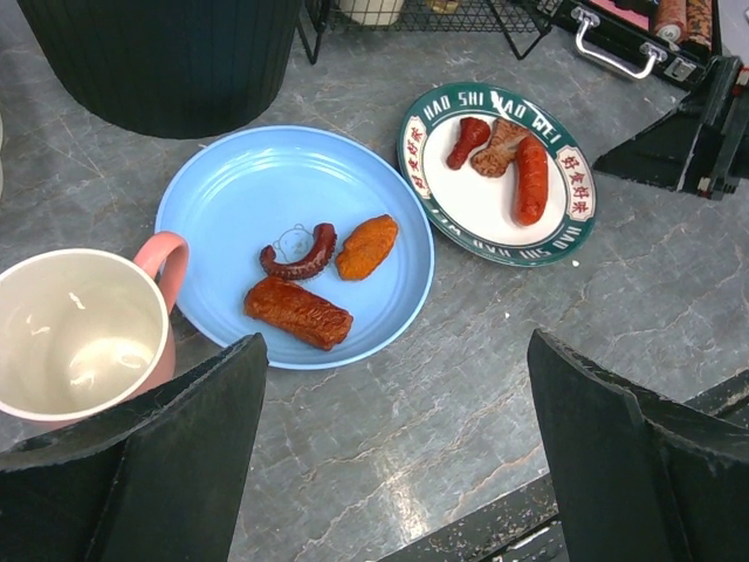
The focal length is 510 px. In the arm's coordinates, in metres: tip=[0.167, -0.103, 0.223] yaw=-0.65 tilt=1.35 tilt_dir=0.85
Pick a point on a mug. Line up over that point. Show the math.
Mug: pixel (66, 335)
Going straight down, the gripper lands at: (307, 451)
Gap right in the image: about -0.143 m
Gap up in the image: about 0.049 m
Image right, in the arm's axes = (cos(yaw), sin(yaw)) = (cos(-0.65), sin(-0.65)) = (0.796, -0.605)
Image up, in the arm's axes = (-sin(yaw), cos(yaw)) = (0.605, 0.796)
Move = gap right * image right + gap up * image up = -0.143 * (0.796, -0.605) + 0.049 * (0.605, 0.796) = (-0.084, 0.126) m
New position = tip + move = (0.167, -0.103) + (-0.084, 0.126) = (0.083, 0.023) m
Distance to move = sqrt((-0.084)^2 + 0.126^2) = 0.151 m
Lined up already (within 0.02 m)? 0.151 >= 0.02, so no
